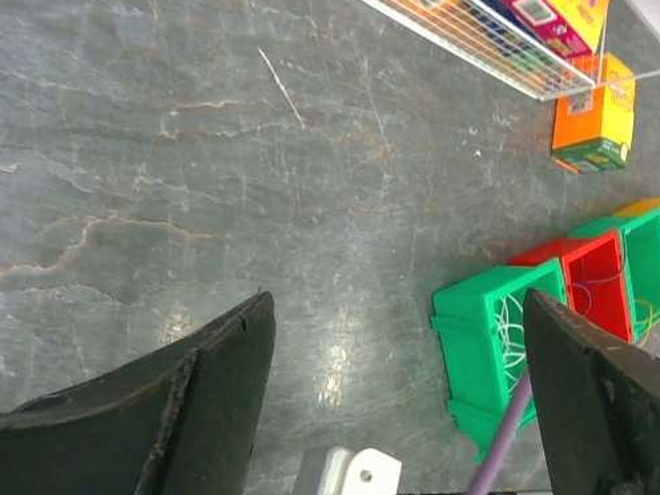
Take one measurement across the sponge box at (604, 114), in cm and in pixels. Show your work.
Actual span ≈ 9.4 cm
Endpoints: (557, 110), (633, 117)
Span in pixels = √((633 − 557)² + (117 − 110)²) = 76 px
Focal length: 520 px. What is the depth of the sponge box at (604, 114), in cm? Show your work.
Depth = focal length × actual span / span in pixels = 520 × 9.4 / 76 = 64.3 cm
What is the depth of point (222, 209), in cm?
38.2
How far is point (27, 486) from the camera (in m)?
0.053
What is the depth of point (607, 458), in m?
0.089
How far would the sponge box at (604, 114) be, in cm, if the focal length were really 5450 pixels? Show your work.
Depth = focal length × actual span / span in pixels = 5450 × 9.4 / 76 = 674.1 cm
